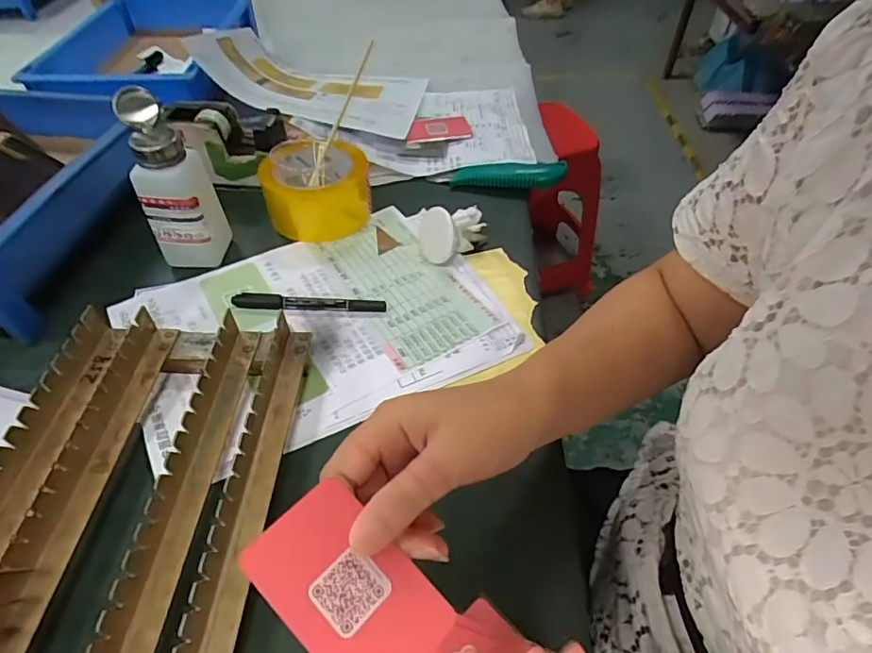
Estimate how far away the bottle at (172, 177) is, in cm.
46.9
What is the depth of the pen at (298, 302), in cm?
46.9
